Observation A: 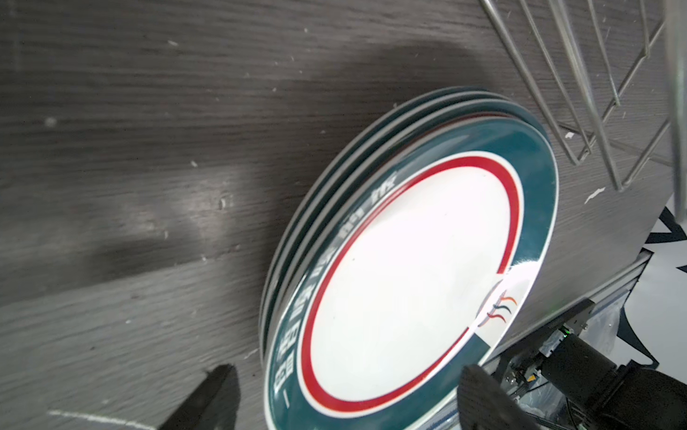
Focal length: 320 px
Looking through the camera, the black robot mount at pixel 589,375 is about 0.36 metres away.
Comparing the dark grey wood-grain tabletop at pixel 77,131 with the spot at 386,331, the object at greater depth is the spot at 386,331.
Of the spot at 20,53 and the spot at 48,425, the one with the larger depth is the spot at 48,425.
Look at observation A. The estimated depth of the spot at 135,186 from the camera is 0.10 metres.
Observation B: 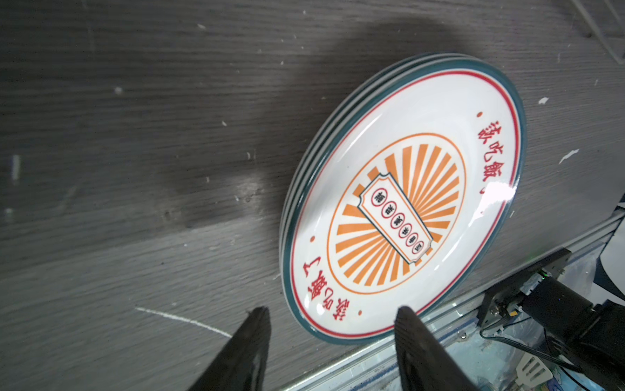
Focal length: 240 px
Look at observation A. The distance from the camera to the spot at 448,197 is 0.15 metres.
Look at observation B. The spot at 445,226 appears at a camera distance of 0.17 metres.
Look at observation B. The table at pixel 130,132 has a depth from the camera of 0.10 metres.
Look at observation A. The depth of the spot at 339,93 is 0.12 metres.
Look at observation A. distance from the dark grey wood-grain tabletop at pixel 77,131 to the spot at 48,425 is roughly 0.11 metres
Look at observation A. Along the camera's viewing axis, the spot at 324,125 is 0.12 metres out.
